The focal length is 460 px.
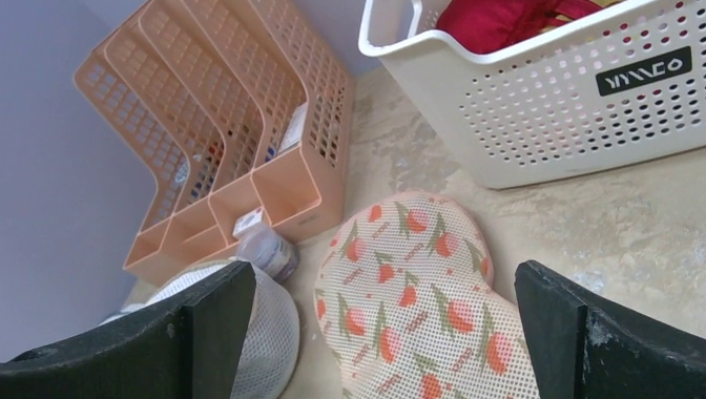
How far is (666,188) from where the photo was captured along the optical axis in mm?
342

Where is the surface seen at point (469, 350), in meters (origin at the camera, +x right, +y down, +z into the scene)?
(0.086, 0.111, 0.323)

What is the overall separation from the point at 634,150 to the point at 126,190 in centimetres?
84.3

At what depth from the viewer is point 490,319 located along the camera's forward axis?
318 millimetres

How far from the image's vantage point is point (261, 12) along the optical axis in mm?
610

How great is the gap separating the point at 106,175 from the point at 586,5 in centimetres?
81.7

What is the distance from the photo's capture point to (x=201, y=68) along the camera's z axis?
0.78m

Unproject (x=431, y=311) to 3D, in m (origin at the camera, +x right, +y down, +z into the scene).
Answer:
(0.064, 0.091, 0.360)

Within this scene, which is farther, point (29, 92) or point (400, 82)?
point (29, 92)

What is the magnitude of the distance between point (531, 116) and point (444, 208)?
0.12 m

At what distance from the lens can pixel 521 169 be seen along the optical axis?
40.2 cm

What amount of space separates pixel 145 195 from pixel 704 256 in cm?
89.6

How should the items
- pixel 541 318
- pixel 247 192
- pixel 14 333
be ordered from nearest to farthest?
pixel 541 318 → pixel 247 192 → pixel 14 333

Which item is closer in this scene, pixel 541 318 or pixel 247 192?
pixel 541 318

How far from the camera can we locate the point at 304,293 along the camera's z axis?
0.54 m

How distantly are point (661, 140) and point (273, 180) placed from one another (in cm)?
43.4

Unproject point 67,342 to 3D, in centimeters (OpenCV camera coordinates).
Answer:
(-5.3, 2.7, 8.7)

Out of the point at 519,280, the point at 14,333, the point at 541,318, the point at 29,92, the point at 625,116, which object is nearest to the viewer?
the point at 541,318

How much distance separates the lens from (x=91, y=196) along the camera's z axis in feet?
2.74

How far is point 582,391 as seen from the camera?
0.309 feet

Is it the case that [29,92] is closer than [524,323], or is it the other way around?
[524,323]

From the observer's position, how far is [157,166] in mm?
785

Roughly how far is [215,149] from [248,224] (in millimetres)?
248
